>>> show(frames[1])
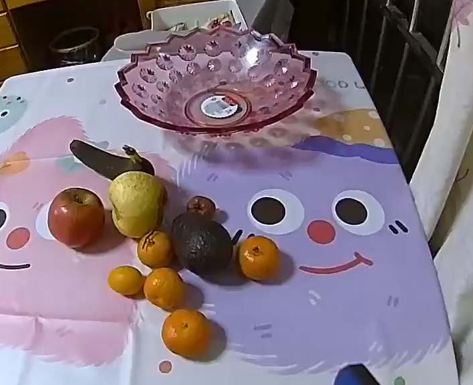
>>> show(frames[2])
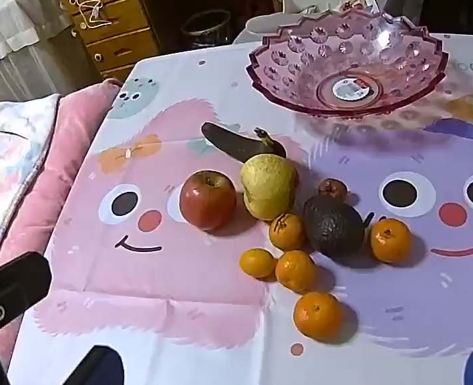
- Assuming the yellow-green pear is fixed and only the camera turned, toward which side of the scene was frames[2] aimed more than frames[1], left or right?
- left
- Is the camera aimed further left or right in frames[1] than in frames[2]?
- right
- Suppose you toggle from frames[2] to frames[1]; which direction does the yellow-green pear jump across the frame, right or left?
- left
